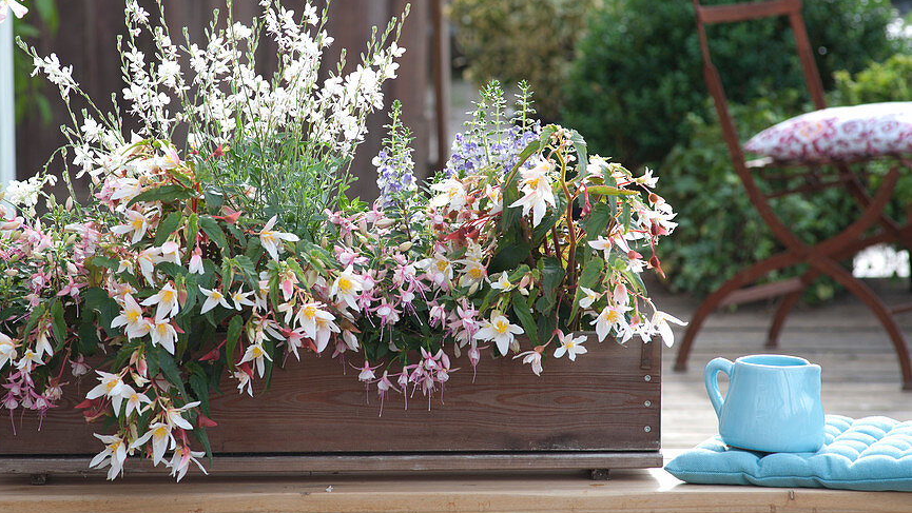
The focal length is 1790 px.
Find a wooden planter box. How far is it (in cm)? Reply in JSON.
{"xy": [399, 438], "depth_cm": 184.1}
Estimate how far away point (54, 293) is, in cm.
180.3
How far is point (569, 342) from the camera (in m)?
1.815
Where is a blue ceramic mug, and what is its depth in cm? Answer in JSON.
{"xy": [768, 402], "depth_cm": 186.0}
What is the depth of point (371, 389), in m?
1.834
